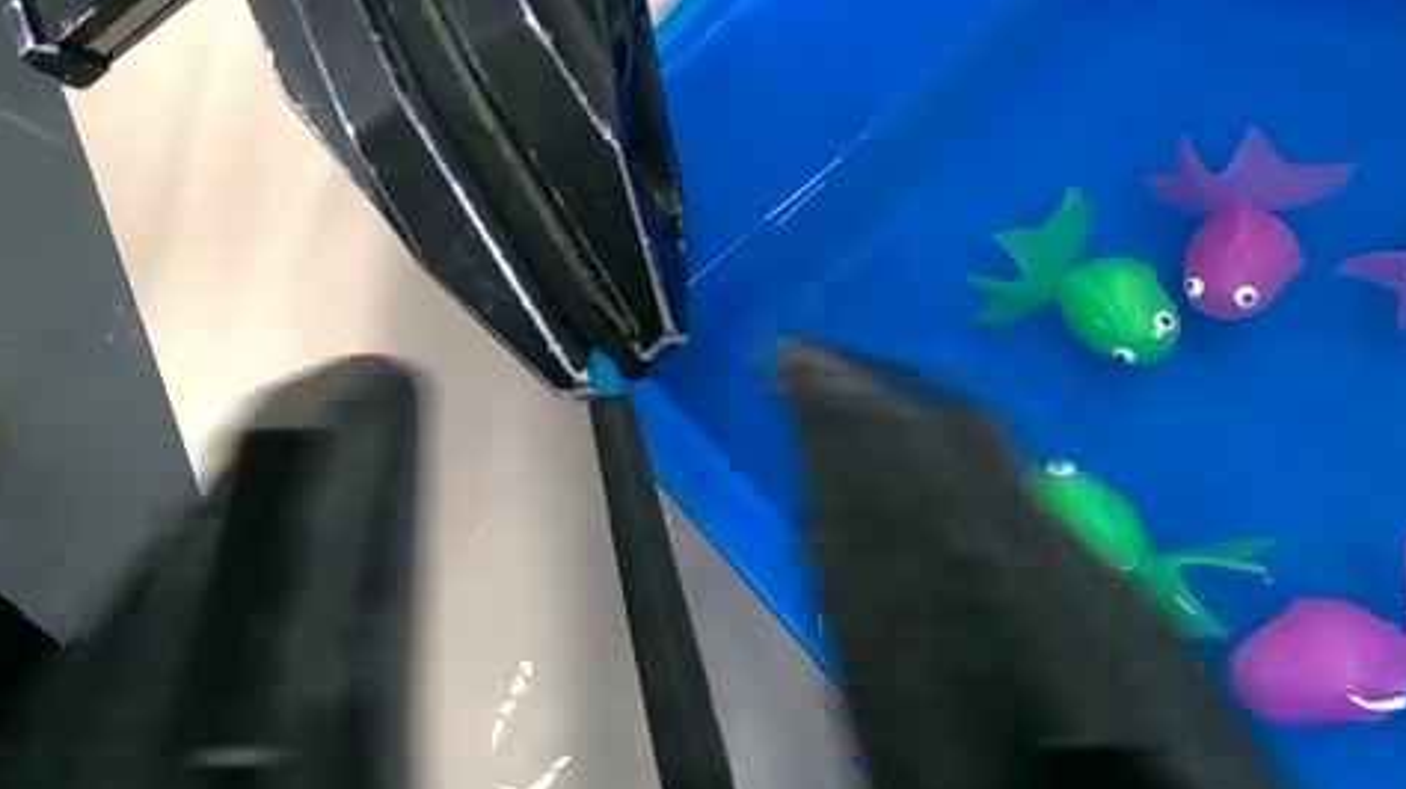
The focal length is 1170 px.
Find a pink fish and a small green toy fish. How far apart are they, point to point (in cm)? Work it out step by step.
Pink fish: at (1241, 256), depth ≈ 20.4 cm
Small green toy fish: at (1116, 306), depth ≈ 20.8 cm
Offset in the image plane ≈ 2.2 cm
Depth offset = 20.8 − 20.4 = 0.4 cm
Total distance = √(offset in the image plane² + depth offset²) = √(2.2² + 0.4²) = 2.2 cm
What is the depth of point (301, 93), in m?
0.108
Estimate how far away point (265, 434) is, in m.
0.078
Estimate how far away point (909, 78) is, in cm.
25.0
